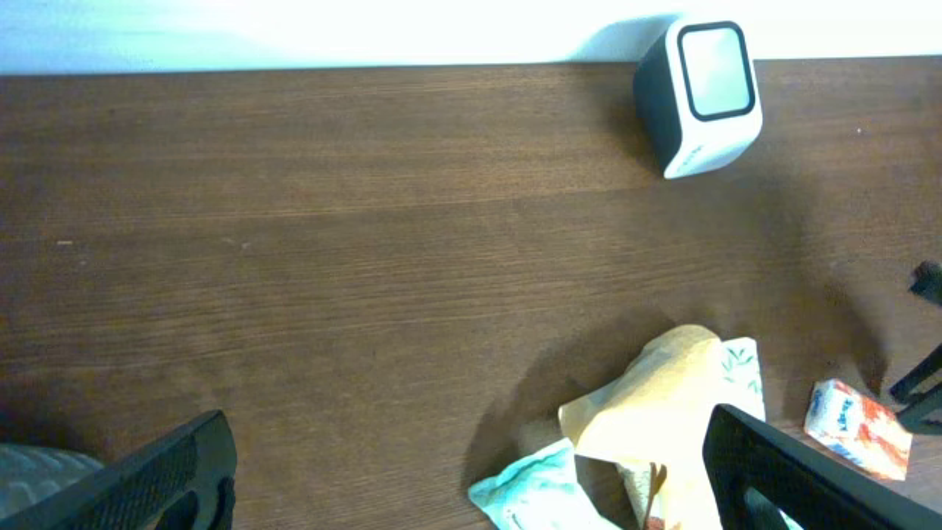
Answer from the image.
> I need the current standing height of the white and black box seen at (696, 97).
9.1 cm.
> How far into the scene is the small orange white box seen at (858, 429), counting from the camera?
39.5 cm.
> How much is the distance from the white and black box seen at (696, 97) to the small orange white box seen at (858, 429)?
31.1 cm.
